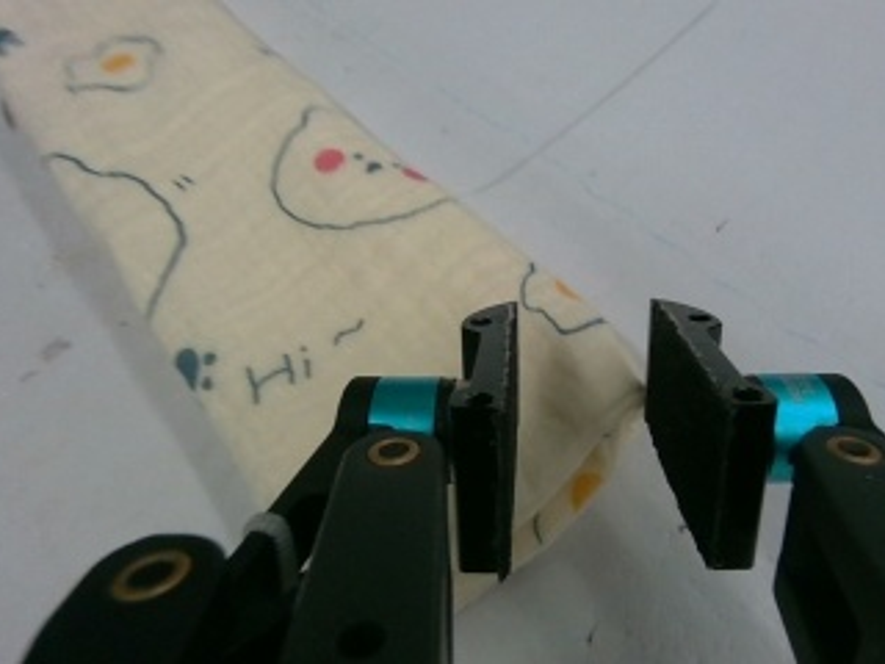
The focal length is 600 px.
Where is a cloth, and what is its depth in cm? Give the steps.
Position in the image: (308, 264)
Opposite edges: (174, 363), (364, 129)
Span in the image = sqrt((364 - 174)**2 + (363 - 129)**2) = 301 px
Physical span ~ 7.3 cm
Depth = focal length * physical span / span in the image = 600 * 7.3 / 301 = 14.6 cm
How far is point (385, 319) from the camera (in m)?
0.129
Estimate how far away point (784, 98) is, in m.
0.166
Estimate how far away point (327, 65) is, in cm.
20.7
